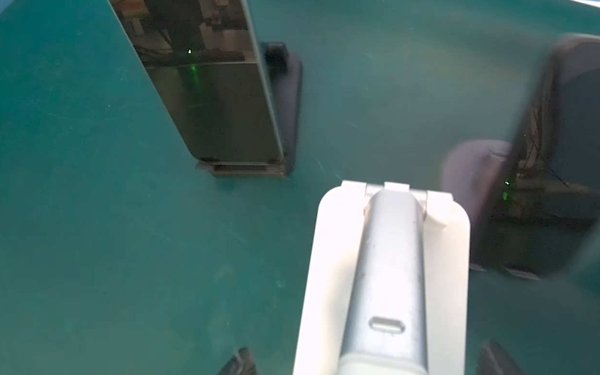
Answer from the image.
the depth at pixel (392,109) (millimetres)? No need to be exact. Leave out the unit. 275
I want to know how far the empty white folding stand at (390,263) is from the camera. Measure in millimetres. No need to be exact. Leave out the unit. 85
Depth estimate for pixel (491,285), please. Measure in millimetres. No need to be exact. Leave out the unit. 212
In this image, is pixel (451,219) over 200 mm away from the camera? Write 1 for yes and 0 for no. 0
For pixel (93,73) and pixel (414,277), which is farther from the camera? pixel (93,73)
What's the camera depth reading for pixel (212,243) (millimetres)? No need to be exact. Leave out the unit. 267
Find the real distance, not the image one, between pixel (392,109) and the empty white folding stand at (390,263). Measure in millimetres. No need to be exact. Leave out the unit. 216
